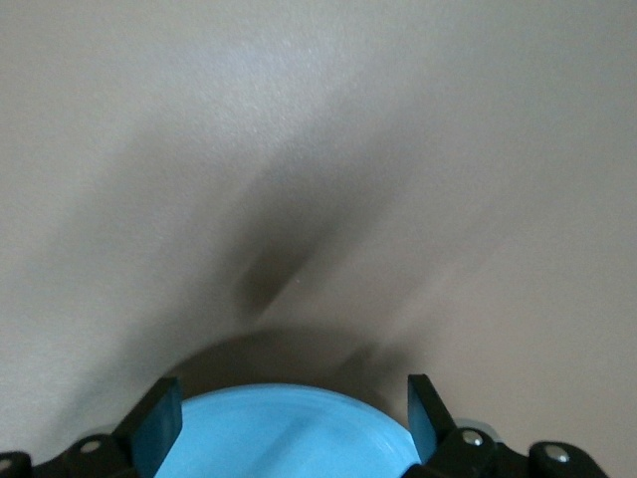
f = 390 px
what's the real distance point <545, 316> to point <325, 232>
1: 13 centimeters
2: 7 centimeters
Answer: 1: 13 centimeters
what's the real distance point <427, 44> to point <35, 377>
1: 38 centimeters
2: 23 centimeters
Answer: 2: 23 centimeters
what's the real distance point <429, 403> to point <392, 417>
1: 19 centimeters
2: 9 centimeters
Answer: 2: 9 centimeters
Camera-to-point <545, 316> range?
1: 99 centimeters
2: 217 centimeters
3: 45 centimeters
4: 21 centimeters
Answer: 4: 21 centimeters
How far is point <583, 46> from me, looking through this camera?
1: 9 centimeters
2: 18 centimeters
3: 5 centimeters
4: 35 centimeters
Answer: 2: 18 centimeters
